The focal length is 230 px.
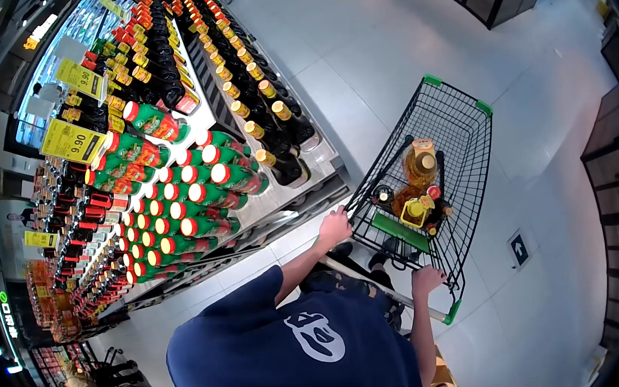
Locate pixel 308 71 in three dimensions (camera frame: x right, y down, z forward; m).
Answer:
(-0.007, -1.027, 1.762)

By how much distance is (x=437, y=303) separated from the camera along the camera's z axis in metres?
0.673

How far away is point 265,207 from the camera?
811 millimetres

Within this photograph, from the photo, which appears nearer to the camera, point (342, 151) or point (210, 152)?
point (210, 152)

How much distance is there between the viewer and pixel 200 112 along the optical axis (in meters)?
0.662

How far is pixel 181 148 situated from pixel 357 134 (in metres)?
1.277

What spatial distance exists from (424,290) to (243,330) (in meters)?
0.542

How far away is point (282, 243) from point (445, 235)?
1128mm

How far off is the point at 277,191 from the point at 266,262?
3.157 feet

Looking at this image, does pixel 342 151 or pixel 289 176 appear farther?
pixel 342 151

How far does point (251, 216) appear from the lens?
82.4 cm

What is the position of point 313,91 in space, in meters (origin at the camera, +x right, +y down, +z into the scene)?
(0.030, -0.823, 1.741)

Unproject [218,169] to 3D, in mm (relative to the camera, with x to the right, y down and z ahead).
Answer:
(-248, -64, 594)

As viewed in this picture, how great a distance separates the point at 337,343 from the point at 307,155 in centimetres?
61.9

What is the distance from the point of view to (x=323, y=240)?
0.627 metres

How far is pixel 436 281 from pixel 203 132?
2.744ft

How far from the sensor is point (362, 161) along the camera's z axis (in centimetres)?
164.5

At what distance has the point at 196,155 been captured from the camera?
68.0 cm

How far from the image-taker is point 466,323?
1349mm

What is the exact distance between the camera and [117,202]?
687 millimetres
